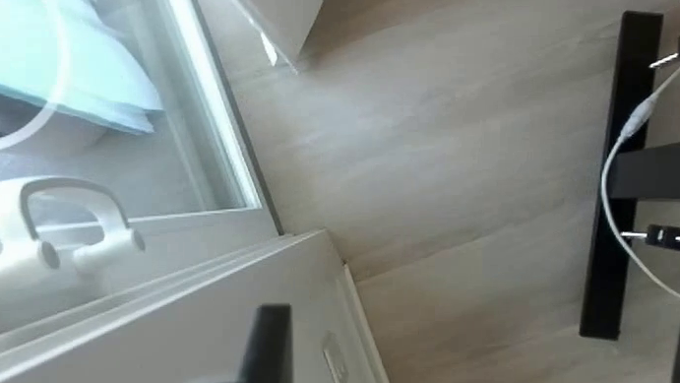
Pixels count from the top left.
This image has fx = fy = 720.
The z-distance from the camera to the spot at pixel <612, 277> is 1.36 m.
The z-distance from the camera to the spot at pixel <363, 203> is 1.45 m.
The z-distance from the camera to the spot at pixel <400, 355> is 1.44 m.
The z-distance from the camera to the spot at pixel <287, 137> is 1.47 m.
The z-distance from the camera to the spot at pixel <445, 328> is 1.44 m.
